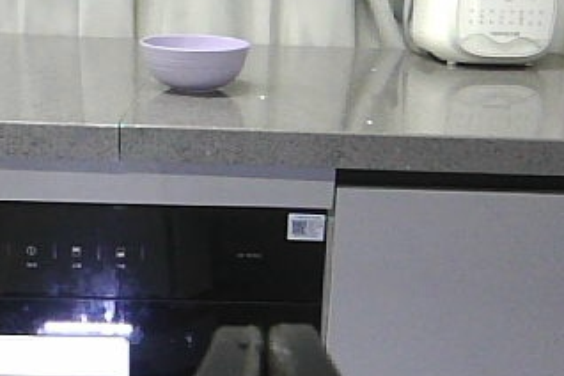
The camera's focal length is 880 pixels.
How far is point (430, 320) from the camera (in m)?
0.982
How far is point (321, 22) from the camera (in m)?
1.517
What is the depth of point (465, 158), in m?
0.917
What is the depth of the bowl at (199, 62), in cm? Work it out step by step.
Physical size ≈ 11.3 cm
Edges: (148, 62), (243, 62)
Apparent size = 243 - 148 = 95 px
Distance from the camera = focal length × physical size / apparent size = 880 × 11.3 / 95 = 104.7 cm
